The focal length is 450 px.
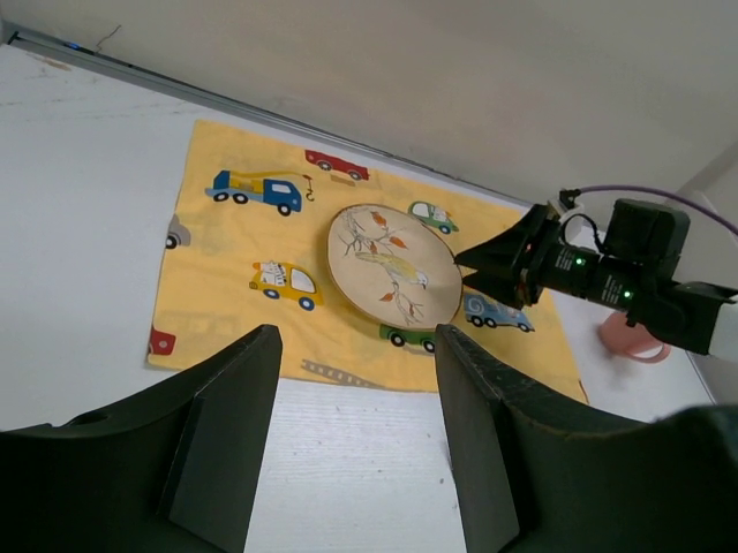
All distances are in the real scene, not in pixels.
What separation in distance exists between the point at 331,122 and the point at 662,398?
68.2 cm

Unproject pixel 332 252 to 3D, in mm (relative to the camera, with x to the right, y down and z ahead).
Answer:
(-48, -37, 554)

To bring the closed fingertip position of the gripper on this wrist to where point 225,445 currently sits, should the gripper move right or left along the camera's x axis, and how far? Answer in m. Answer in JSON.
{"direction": "left", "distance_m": 0.026}

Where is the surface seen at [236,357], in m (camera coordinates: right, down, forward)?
(-0.033, 0.018, 0.110)

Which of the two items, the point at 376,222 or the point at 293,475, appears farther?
the point at 376,222

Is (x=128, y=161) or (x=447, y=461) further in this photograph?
(x=128, y=161)

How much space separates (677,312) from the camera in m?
0.433

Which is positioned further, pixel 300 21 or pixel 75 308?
pixel 300 21

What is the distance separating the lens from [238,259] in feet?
1.664

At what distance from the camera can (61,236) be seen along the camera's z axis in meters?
0.435

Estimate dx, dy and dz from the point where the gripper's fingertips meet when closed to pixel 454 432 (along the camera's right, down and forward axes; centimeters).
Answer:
(2.7, 2.3, -3.2)

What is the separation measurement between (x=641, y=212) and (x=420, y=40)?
0.383m

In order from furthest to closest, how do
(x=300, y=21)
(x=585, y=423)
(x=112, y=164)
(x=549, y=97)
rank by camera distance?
1. (x=549, y=97)
2. (x=300, y=21)
3. (x=112, y=164)
4. (x=585, y=423)

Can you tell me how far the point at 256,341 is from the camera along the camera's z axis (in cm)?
12.4

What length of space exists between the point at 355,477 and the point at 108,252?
328 millimetres

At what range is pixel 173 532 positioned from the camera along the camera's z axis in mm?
75

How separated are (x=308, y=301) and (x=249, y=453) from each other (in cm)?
40.4

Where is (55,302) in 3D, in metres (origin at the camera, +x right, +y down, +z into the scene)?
(-0.283, 0.017, 0.399)

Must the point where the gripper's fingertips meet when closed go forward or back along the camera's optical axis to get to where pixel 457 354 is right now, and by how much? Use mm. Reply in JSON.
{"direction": "back", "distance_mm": 37}

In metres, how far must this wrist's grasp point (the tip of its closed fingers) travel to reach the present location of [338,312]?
0.377

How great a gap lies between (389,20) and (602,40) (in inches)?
12.46

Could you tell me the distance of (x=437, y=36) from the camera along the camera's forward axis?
625 millimetres

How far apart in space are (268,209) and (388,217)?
0.553ft

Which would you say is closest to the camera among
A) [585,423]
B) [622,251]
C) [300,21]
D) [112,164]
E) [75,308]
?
[585,423]

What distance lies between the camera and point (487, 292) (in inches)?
23.09

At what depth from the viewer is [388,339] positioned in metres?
0.533

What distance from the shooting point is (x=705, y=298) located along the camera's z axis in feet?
1.368
